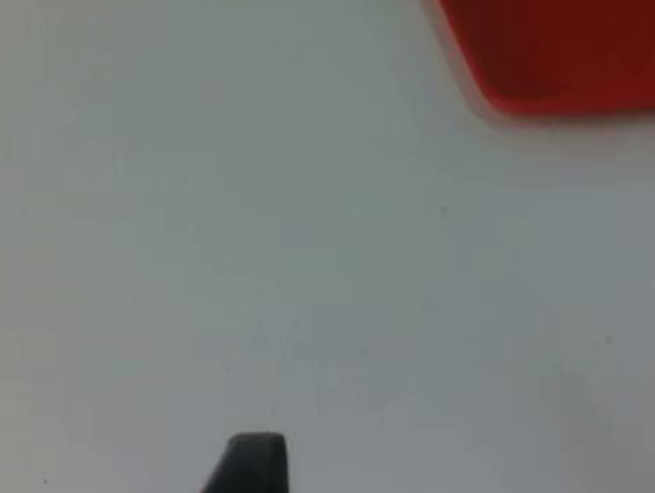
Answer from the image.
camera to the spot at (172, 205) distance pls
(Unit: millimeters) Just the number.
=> 519
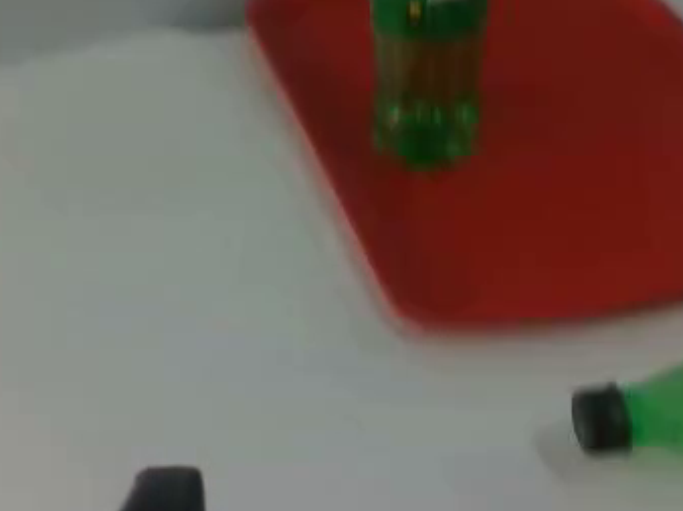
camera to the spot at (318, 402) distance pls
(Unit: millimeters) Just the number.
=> 592
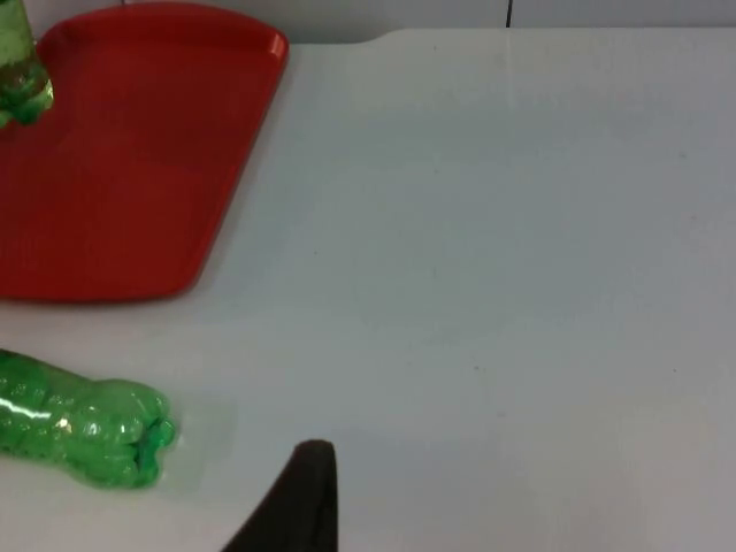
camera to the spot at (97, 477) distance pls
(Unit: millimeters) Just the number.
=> 394
